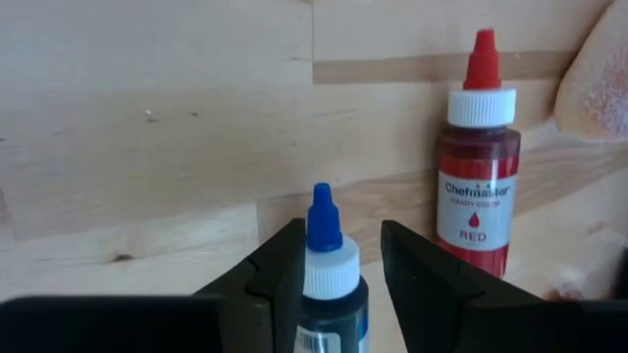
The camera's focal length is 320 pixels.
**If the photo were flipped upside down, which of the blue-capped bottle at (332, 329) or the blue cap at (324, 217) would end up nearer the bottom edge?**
The blue cap.

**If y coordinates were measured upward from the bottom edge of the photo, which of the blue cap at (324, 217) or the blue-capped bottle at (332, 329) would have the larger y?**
The blue cap.

